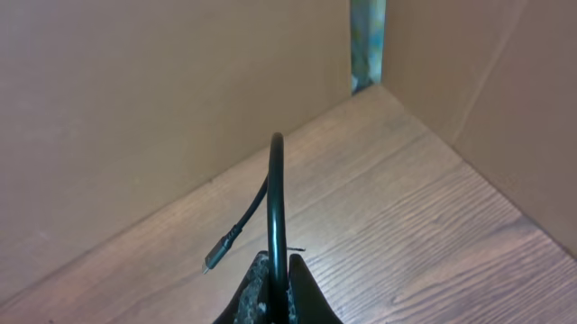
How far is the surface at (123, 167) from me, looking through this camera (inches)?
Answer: 19.8 inches
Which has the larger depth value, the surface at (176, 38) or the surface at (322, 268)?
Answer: The surface at (322, 268)
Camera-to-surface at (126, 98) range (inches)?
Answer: 16.3 inches
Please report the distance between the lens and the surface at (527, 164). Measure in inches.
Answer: 16.2 inches
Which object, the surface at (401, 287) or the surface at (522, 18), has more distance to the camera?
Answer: The surface at (401, 287)
